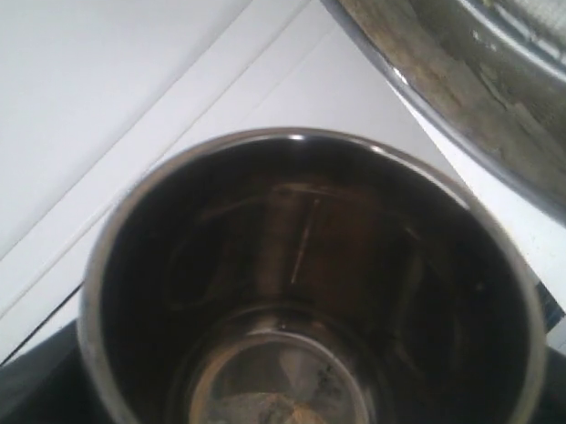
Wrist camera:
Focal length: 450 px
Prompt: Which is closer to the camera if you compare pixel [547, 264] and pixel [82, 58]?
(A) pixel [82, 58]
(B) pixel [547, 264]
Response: B

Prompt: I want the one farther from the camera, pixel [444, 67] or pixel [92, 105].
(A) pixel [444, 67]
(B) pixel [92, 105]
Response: B

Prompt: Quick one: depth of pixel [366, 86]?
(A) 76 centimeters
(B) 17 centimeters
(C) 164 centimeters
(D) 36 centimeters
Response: A

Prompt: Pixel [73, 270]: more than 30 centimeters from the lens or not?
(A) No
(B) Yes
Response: B

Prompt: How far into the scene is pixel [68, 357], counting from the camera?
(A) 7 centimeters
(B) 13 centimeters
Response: A

